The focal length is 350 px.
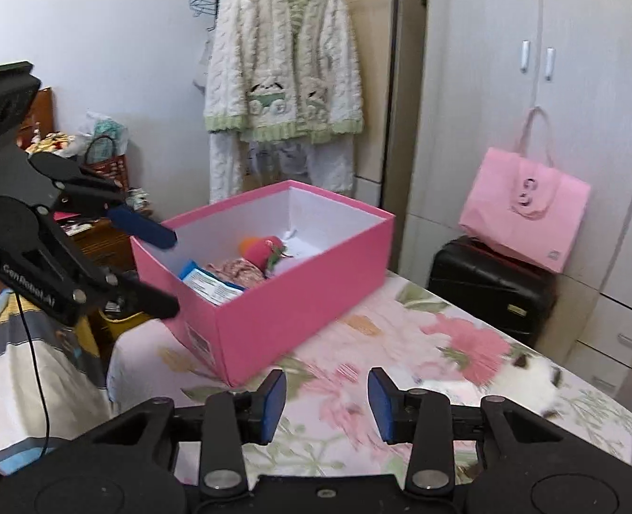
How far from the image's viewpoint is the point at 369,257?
0.446 m

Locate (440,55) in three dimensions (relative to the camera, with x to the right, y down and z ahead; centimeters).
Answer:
(36.6, -62.6, 89.7)

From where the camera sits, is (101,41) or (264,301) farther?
(101,41)

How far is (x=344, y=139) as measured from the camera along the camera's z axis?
1.306m

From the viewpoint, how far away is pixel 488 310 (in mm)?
842

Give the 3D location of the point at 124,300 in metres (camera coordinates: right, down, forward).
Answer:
(-0.102, 0.020, 0.166)

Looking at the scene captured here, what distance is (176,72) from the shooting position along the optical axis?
134.4 centimetres

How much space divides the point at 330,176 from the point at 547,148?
822 millimetres

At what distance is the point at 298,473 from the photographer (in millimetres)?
257

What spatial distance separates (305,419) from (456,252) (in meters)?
0.738

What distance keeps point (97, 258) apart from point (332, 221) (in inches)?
39.29

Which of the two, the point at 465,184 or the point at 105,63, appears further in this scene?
the point at 105,63

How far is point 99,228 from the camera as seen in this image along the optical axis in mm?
1081

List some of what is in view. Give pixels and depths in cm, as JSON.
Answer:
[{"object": "black suitcase", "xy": [490, 287], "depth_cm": 82.4}, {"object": "pink box", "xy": [282, 302], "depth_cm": 34.5}, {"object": "cat", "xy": [530, 380], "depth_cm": 27.4}, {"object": "floral-clothed table", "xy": [419, 328], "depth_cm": 43.3}, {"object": "cream cardigan", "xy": [282, 58], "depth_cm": 98.1}, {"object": "pink tote bag", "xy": [526, 214], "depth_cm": 79.0}]

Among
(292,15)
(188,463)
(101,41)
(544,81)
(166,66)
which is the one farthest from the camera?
(166,66)

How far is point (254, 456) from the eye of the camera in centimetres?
27.0

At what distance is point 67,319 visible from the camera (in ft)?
0.441

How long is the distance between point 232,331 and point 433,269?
2.464 ft
